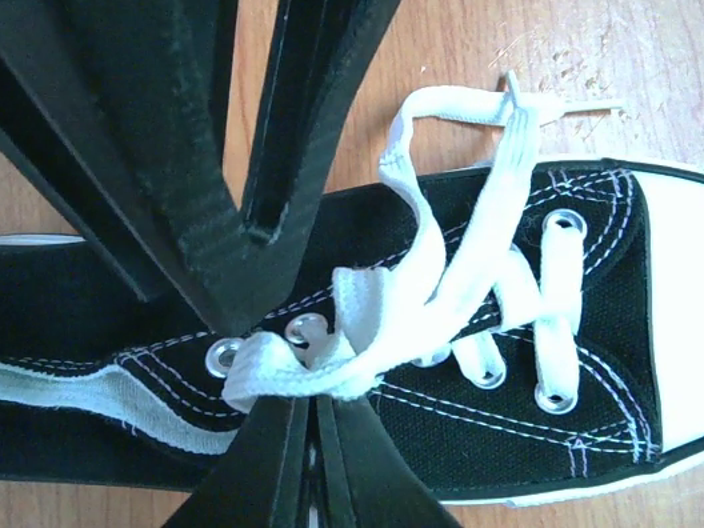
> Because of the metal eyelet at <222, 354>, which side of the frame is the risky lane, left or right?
left
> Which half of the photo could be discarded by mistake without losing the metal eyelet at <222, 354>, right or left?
right
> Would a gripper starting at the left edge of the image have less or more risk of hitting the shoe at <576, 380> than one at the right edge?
less
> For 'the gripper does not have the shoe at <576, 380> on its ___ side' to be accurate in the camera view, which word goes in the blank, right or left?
left
